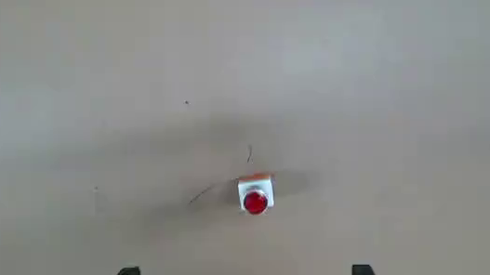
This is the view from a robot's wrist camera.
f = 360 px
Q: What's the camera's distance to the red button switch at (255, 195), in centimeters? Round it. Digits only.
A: 37
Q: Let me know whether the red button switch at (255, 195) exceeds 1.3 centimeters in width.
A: yes
